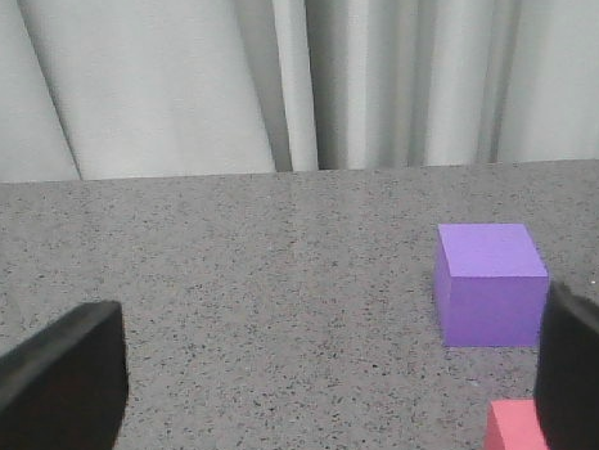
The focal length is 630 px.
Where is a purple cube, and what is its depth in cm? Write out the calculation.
Pixel: (491, 275)
Edges: (491, 224), (491, 345)
Size in the image = 345 - 224 = 121 px
Actual size: about 8.2 cm
Distance = focal length * actual size / size in the image = 630 * 8.2 / 121 = 42.7 cm
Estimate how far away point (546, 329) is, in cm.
9.9
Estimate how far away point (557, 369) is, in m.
0.096
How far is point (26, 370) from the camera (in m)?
0.075
